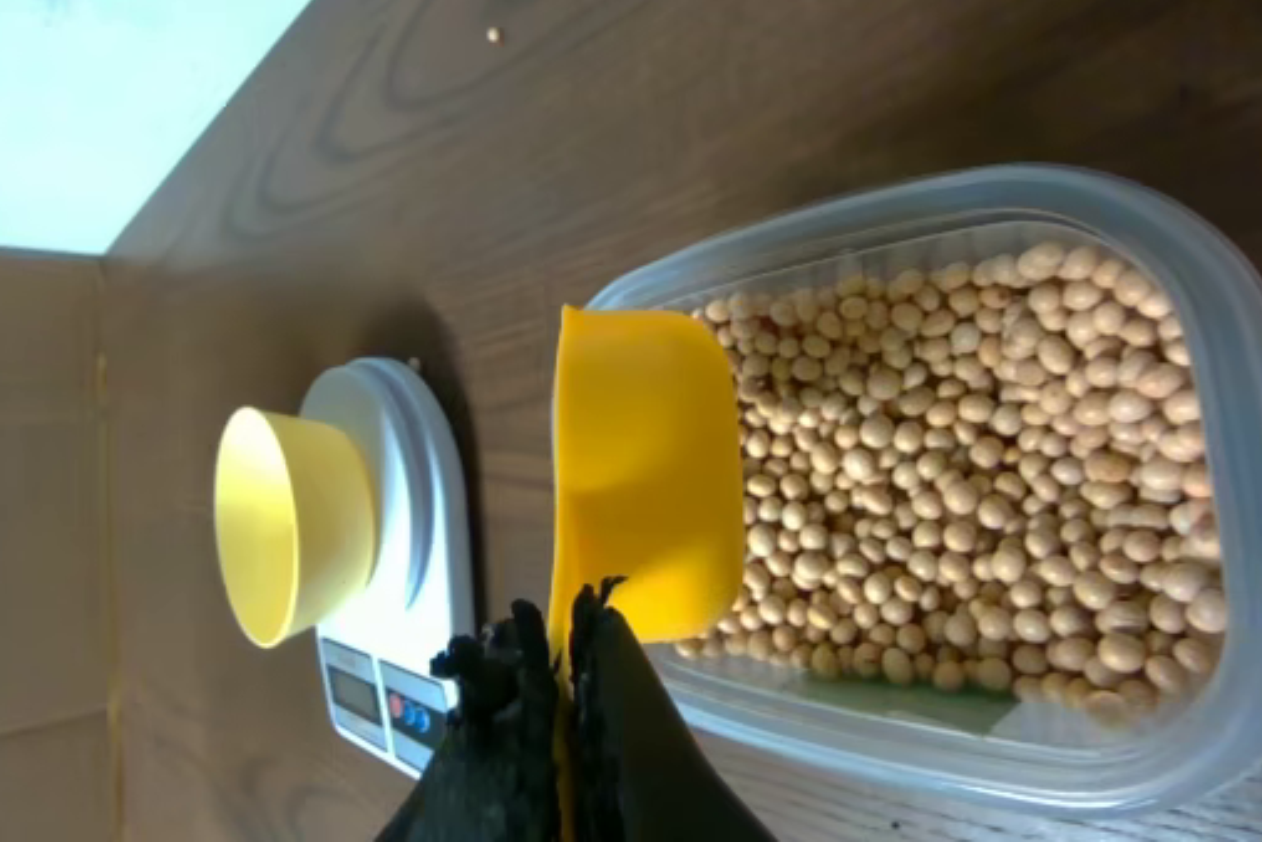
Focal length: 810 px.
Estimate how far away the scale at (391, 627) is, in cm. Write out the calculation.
True span ≈ 22.1 cm
Opposite edges: (377, 357), (405, 774)
Apparent span = sqrt((405 - 377)^2 + (774 - 357)^2) = 418 px
Depth = focal length * true span / apparent span = 810 * 22.1 / 418 = 42.8 cm
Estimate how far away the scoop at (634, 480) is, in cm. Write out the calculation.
True span ≈ 3.1 cm
Opposite edges: (558, 479), (741, 483)
Apparent span = sqrt((741 - 558)^2 + (483 - 479)^2) = 183 px
Depth = focal length * true span / apparent span = 810 * 3.1 / 183 = 13.7 cm
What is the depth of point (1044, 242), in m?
0.152
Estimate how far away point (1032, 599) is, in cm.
15.9
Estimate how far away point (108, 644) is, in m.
1.053
